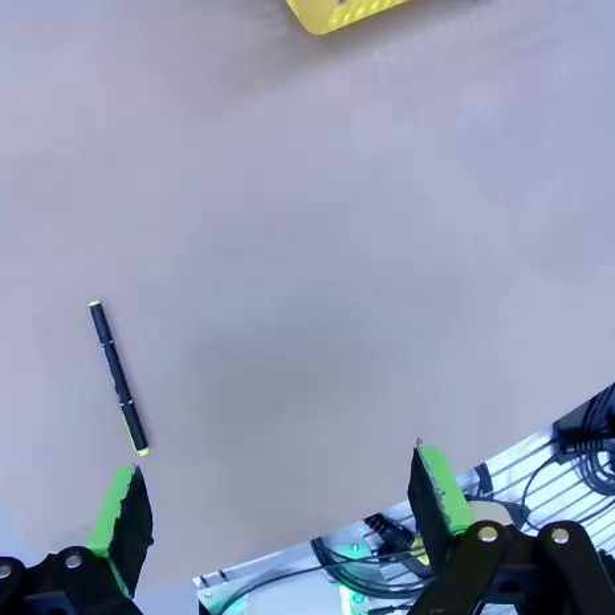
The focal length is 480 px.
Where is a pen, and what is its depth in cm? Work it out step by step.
Pixel: (118, 379)
Edge pixels: (93, 301), (144, 453)
Apparent span = √((144 − 93)² + (453 − 301)²) = 160 px
Real span ≈ 13.3 cm
Distance from the camera = focal length × real span ÷ apparent span = 480 × 13.3 ÷ 160 = 39.9 cm
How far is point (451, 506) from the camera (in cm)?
10.1
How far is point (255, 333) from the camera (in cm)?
36.5
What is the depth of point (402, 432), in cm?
36.9
